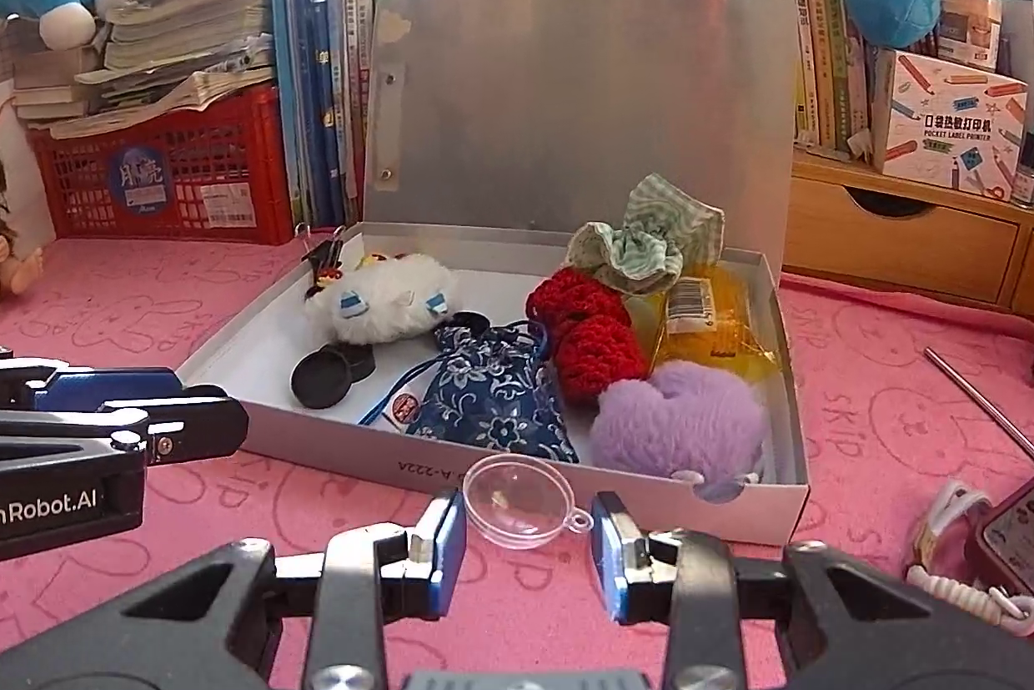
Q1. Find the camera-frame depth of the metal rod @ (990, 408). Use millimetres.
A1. 296 mm

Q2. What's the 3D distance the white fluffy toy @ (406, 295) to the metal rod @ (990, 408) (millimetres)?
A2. 349 mm

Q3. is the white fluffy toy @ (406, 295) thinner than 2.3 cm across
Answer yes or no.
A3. No

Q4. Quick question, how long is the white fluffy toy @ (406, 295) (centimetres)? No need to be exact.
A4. 8 cm

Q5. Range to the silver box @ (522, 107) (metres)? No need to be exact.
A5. 0.42 m

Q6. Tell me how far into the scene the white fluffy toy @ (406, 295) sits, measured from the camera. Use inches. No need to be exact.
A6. 13 in

